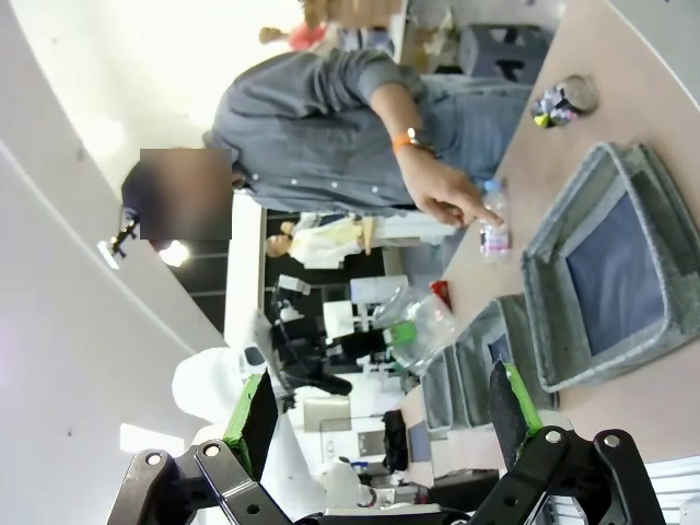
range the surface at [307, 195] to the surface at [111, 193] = 86.9 inches
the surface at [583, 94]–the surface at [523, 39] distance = 75.3 inches
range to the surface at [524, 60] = 73.2 inches
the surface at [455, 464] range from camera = 45.5 inches
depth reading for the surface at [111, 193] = 96.9 inches
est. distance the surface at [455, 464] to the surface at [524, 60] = 79.4 inches
